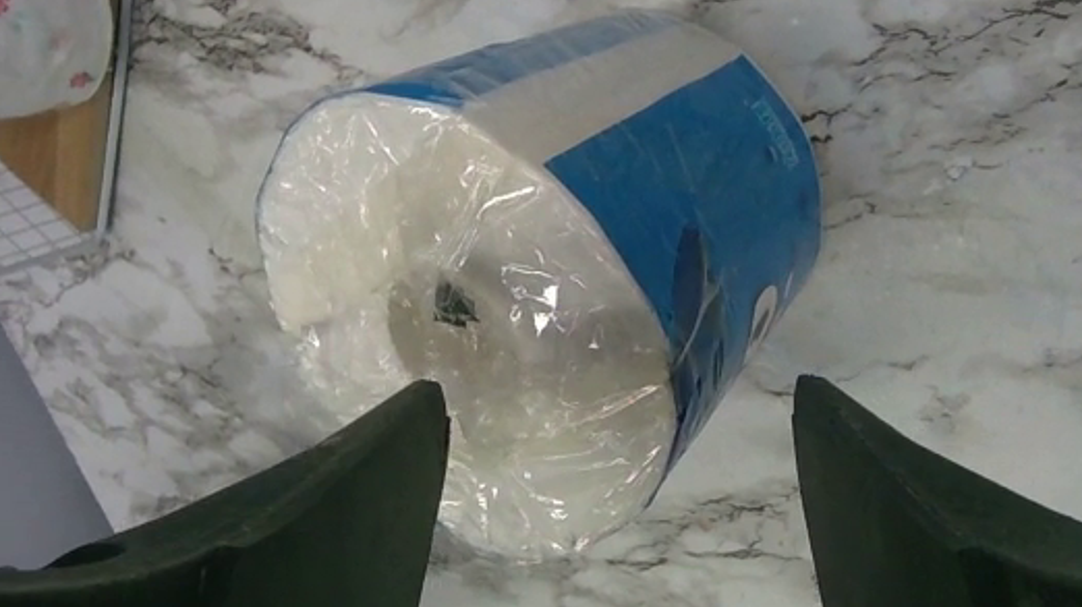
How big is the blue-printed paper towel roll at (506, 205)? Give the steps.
True span ≈ 9.0 cm
Opposite edges: (379, 83), (714, 405)
Span in pixels = √((714 − 379)² + (405 − 83)²) = 465 px
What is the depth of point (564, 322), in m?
0.148
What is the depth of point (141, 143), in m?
0.367
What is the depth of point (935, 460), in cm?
10.1
